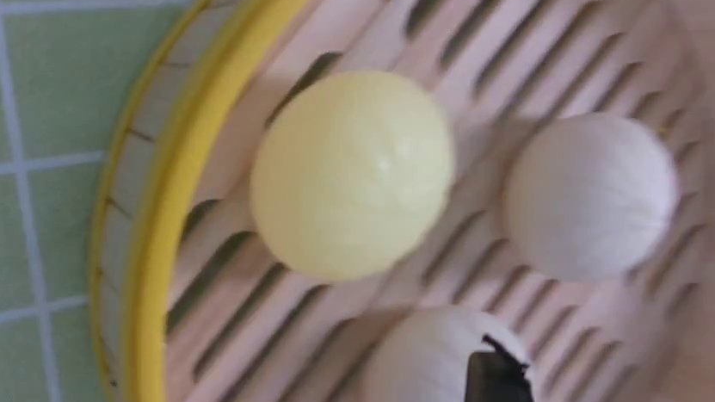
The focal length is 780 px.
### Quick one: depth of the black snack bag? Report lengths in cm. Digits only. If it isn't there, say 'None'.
None

